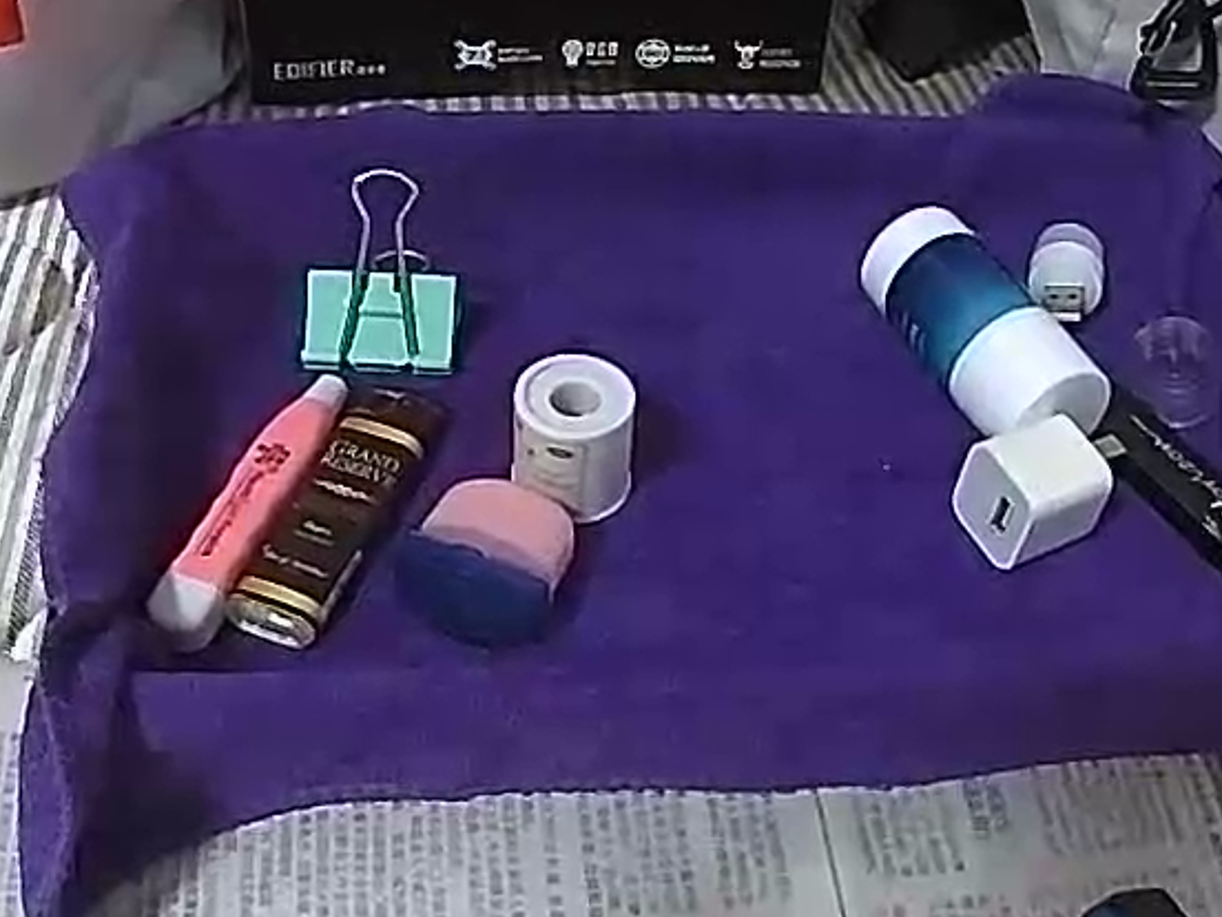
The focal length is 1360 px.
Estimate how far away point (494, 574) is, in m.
0.302
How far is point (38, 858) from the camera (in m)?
0.245
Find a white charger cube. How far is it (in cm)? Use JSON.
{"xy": [1032, 490], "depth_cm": 30.8}
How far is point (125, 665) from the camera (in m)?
0.262
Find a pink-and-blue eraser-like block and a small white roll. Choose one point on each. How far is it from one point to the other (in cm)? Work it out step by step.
Pink-and-blue eraser-like block: pixel (494, 559), depth ≈ 30.3 cm
Small white roll: pixel (576, 430), depth ≈ 31.4 cm
Offset in the image plane ≈ 3.5 cm
Depth offset = 31.4 - 30.3 = 1.1 cm
Straight-line distance = √(offset in the image plane² + depth offset²) = √(3.5² + 1.1²) = 3.7 cm
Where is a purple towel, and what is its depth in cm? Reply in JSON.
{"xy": [751, 619], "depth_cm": 31.5}
